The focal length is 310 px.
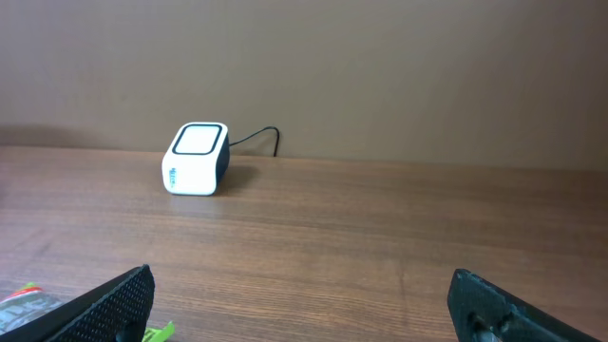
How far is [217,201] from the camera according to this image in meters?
0.48

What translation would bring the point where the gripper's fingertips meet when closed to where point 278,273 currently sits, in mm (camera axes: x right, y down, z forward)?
(-25, 81, 252)

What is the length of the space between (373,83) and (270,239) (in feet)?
1.12

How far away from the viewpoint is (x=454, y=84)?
0.54 metres

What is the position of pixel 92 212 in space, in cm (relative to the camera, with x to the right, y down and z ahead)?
(-31.4, 6.4, 46.0)

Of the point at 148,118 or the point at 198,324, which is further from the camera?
the point at 148,118

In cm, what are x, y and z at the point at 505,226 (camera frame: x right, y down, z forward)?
(28.3, 7.8, 42.2)

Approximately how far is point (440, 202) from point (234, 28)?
1.506 ft

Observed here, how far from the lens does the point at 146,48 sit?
584mm

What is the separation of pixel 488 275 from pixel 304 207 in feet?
0.81

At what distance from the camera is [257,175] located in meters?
0.57

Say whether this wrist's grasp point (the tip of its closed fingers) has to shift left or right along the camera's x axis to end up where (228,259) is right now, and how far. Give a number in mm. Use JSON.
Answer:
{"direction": "left", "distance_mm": 86}

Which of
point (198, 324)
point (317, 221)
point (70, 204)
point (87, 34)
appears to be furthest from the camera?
point (87, 34)

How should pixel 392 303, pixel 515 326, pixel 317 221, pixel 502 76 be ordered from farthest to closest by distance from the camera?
pixel 502 76 > pixel 317 221 > pixel 392 303 > pixel 515 326

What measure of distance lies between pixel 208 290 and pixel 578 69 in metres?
0.66

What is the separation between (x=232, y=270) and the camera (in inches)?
13.79

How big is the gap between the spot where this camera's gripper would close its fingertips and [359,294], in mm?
251

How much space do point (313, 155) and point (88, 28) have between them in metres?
0.49

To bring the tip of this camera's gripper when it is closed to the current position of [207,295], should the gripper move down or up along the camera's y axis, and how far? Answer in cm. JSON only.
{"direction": "down", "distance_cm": 9.6}

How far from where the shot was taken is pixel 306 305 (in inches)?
12.05

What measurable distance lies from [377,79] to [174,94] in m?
0.40

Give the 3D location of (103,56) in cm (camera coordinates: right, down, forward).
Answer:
(-39.0, -22.4, 60.2)

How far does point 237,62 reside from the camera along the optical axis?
0.57 metres

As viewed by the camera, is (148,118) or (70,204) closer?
(70,204)

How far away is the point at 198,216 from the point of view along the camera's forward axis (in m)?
0.45

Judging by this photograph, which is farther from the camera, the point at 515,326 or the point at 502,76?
the point at 502,76

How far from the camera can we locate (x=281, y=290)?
0.32 metres
